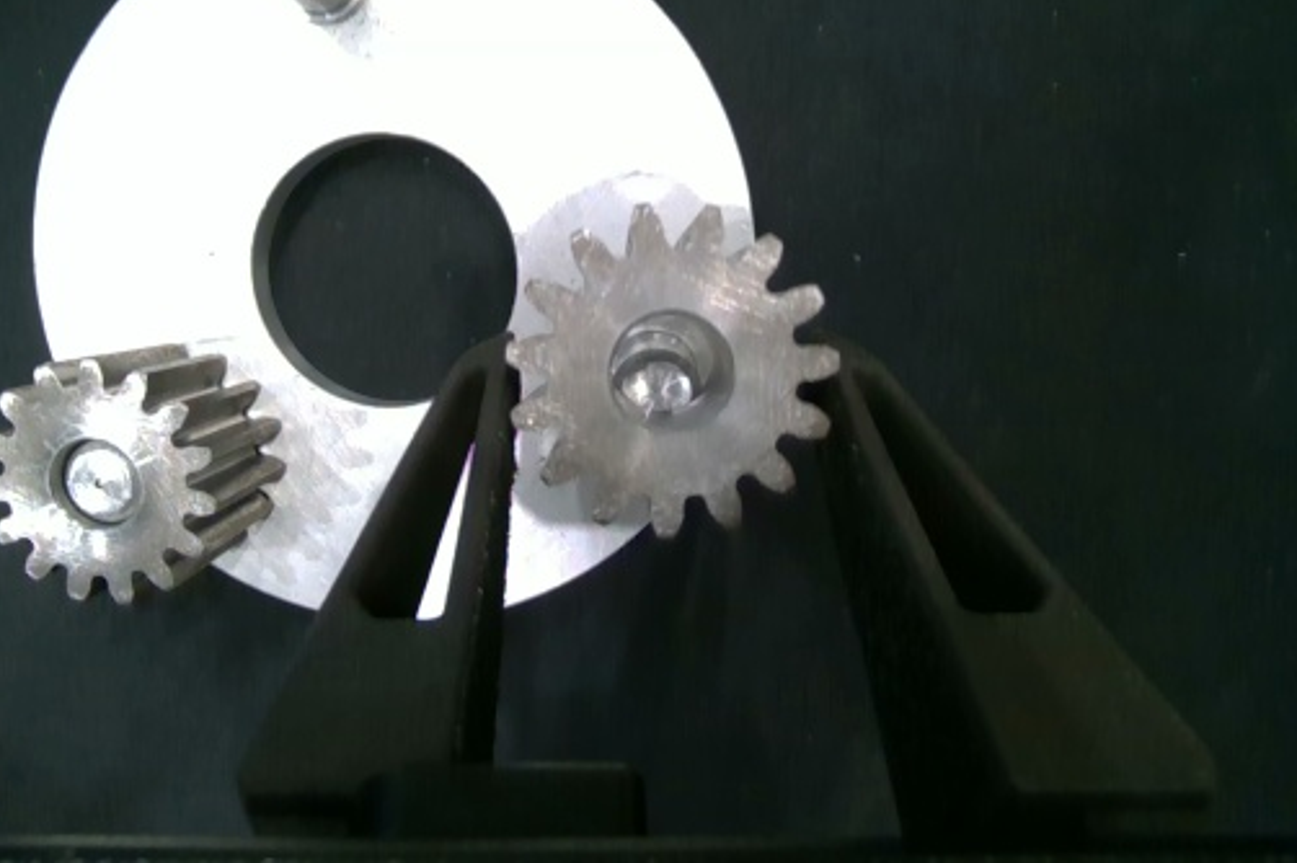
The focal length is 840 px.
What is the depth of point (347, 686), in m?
0.07
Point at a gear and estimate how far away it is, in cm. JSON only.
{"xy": [138, 466], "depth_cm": 13.6}
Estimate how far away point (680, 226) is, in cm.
14.9
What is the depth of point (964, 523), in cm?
8.9
